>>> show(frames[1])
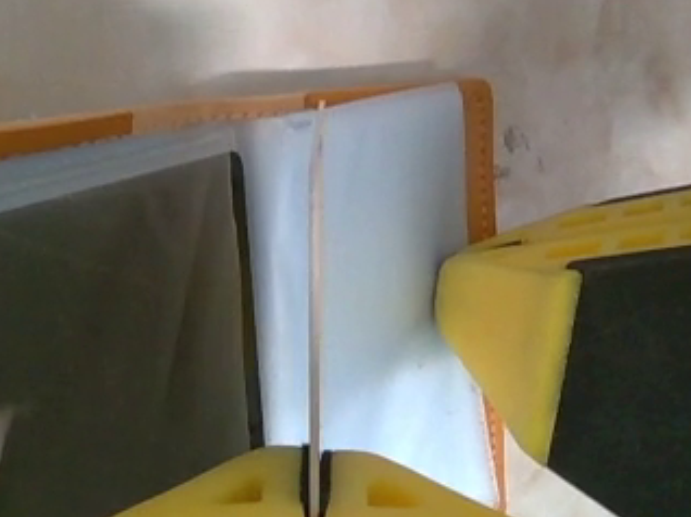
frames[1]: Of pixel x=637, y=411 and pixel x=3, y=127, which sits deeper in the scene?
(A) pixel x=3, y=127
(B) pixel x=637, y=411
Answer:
B
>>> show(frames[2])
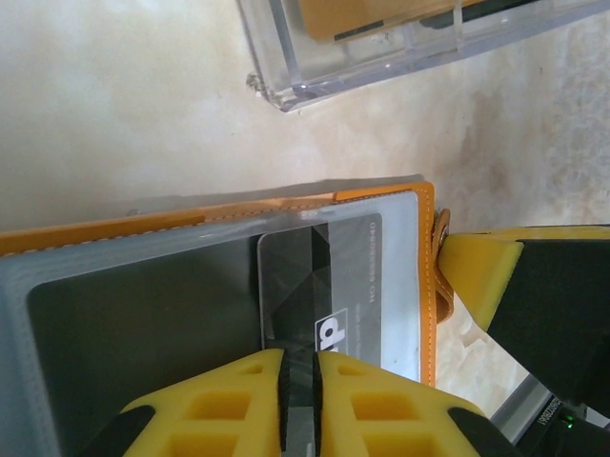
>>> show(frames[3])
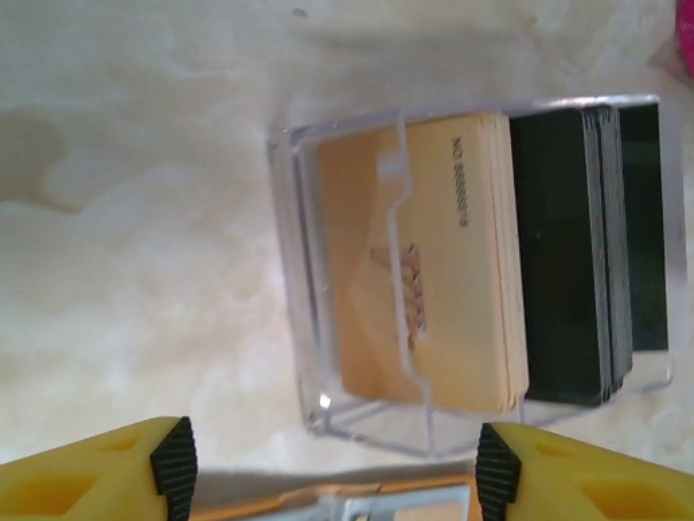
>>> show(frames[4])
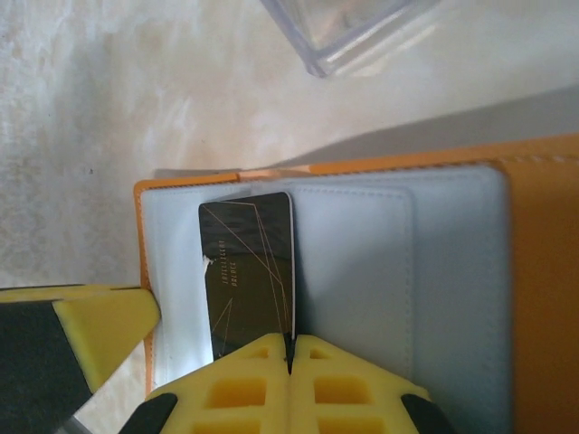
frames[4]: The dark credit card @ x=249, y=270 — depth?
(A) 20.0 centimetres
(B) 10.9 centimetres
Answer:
B
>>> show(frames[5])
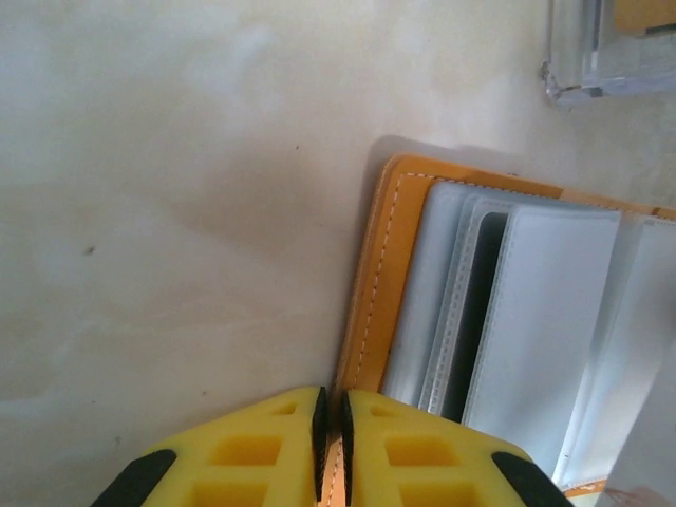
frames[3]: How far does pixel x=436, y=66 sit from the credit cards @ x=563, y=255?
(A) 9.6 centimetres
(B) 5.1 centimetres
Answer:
A
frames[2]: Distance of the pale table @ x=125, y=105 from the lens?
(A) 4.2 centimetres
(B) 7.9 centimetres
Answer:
B
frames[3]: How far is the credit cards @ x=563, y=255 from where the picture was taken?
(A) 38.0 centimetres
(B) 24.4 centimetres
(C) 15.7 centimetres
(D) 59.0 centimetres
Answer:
C
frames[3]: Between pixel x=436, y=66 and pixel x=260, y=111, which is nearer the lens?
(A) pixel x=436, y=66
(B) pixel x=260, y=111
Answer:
B
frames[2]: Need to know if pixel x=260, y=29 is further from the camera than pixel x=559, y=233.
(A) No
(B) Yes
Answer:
A
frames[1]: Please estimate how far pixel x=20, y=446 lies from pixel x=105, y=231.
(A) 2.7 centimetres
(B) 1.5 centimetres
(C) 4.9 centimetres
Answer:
A
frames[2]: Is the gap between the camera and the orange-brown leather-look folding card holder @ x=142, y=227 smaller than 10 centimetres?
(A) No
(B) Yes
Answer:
B
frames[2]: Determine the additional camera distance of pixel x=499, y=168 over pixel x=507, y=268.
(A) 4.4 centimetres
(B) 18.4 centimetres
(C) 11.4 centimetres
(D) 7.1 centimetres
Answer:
D
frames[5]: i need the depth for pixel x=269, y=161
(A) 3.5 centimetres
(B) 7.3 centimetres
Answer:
B
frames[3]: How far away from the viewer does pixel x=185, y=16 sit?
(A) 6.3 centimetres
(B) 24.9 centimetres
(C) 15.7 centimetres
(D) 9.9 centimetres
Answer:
C
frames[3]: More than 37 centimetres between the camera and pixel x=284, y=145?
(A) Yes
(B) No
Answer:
B
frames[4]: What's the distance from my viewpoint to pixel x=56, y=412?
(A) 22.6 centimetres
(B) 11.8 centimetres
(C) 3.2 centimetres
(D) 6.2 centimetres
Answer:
B
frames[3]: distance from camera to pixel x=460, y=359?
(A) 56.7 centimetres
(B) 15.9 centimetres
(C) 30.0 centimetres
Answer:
B
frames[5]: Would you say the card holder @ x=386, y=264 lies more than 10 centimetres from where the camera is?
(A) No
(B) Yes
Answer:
A
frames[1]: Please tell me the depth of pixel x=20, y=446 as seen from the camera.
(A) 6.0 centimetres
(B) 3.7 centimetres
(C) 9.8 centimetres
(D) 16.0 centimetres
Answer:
C
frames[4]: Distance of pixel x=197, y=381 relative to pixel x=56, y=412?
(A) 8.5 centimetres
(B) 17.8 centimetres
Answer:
A
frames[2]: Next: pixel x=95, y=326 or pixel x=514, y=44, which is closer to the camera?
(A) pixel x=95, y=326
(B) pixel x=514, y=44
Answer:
A
